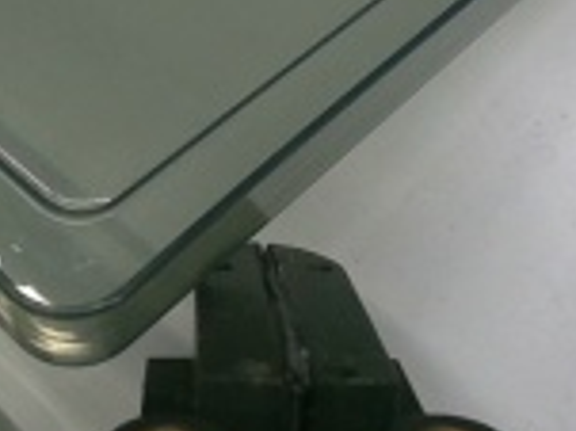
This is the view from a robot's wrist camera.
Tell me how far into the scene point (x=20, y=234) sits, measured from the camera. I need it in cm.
9.8

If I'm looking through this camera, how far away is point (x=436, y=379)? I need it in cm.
11.6

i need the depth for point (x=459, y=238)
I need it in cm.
12.7

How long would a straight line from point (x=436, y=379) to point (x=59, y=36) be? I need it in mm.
77

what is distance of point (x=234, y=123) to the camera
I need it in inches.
4.6

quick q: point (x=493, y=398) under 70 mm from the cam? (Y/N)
N

